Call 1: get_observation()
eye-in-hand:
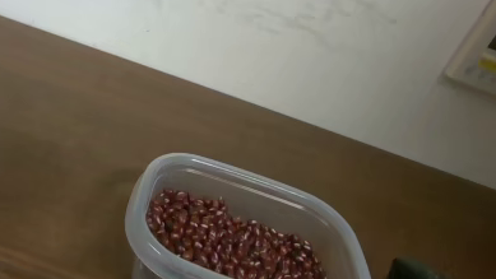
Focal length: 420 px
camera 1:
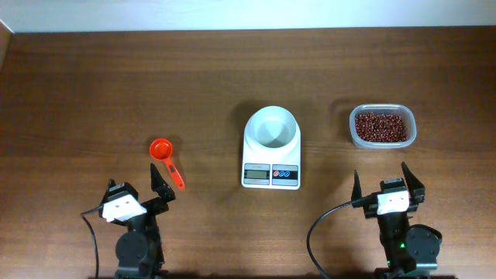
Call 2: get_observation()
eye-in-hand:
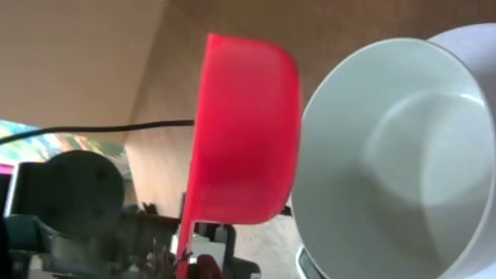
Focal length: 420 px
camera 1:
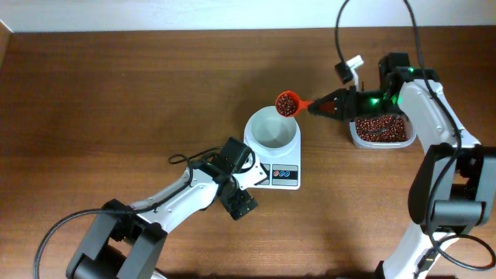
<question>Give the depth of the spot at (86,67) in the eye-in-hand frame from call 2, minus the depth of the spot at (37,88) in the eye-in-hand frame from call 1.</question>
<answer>476 millimeters</answer>
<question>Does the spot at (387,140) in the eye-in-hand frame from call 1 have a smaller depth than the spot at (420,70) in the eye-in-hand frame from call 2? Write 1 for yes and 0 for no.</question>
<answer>0</answer>
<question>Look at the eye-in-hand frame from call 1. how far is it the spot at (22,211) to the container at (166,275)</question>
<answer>147 millimeters</answer>
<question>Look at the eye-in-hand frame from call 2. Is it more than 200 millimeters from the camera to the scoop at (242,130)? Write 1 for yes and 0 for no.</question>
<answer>0</answer>
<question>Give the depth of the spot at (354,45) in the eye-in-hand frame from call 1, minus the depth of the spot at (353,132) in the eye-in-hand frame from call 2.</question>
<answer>342 millimeters</answer>
